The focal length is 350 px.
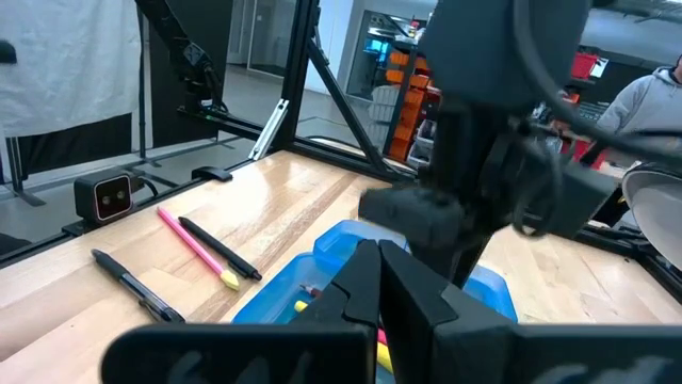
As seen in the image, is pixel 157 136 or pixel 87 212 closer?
pixel 87 212

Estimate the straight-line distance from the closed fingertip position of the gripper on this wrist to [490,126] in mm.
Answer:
116

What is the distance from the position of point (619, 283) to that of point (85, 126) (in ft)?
8.243

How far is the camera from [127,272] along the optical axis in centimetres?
31.0

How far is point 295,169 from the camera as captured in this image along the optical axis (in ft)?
2.180

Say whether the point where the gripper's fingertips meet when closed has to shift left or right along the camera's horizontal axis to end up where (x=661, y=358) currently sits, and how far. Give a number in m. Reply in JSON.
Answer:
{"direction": "right", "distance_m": 0.022}

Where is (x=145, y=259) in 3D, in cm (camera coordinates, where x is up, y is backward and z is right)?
(-6.5, -34.2, -19.6)

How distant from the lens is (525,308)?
1.341 ft

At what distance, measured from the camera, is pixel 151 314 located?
283 millimetres

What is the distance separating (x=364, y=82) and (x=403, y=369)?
4767 millimetres

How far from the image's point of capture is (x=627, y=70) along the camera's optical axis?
327.9 centimetres

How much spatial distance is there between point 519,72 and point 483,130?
0.140 ft

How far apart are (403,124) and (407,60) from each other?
446mm

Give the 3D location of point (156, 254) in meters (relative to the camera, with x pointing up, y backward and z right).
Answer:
(-0.062, -0.353, -0.190)

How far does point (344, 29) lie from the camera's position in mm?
4449

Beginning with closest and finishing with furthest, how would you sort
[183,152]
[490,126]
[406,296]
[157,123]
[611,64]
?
[406,296] < [490,126] < [157,123] < [183,152] < [611,64]

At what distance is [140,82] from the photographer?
2247mm

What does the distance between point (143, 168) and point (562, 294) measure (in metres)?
2.645

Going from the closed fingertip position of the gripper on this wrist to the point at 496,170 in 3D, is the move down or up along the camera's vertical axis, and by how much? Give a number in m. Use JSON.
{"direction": "up", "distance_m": 0.032}

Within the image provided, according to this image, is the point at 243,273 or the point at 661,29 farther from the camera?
the point at 661,29

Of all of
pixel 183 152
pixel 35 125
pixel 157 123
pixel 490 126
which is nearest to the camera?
pixel 490 126

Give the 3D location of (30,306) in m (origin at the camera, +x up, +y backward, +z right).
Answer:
(-0.087, -0.265, -0.240)

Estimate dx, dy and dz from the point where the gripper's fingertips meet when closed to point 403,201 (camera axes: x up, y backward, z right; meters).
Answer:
(0.014, -0.083, 0.023)

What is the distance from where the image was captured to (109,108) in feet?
6.953

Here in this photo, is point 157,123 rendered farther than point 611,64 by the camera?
No

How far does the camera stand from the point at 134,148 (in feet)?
7.889

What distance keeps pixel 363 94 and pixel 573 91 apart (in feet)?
10.029
